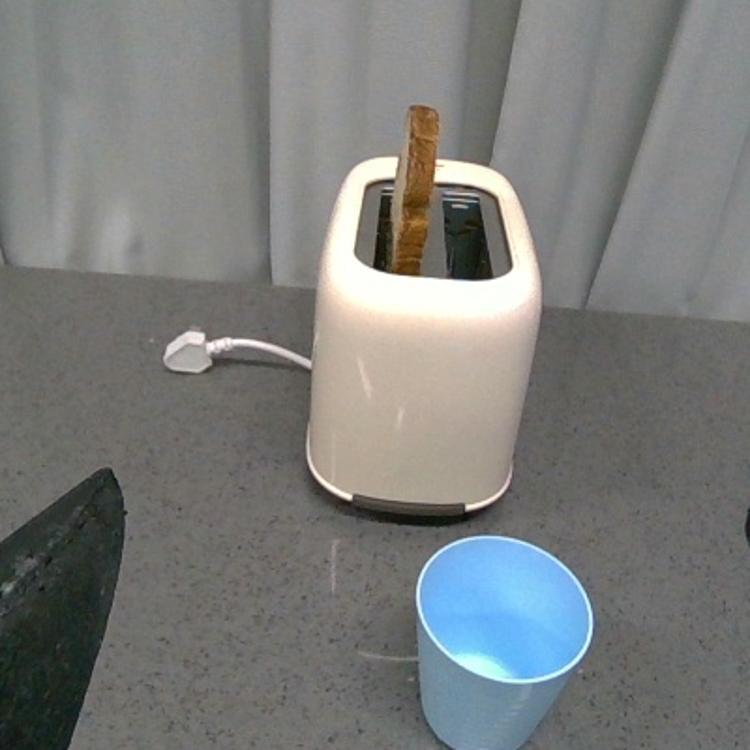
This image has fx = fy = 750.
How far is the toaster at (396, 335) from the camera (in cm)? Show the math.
True size ≈ 12.2 cm
Endpoints: (313, 329), (532, 345)
Apparent size = sqrt((532 - 313)^2 + (345 - 329)^2) = 220 px
Depth = focal length * true size / apparent size = 750 * 12.2 / 220 = 41.6 cm
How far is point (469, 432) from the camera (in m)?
0.432
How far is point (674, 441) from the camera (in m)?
0.561
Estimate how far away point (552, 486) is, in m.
0.514
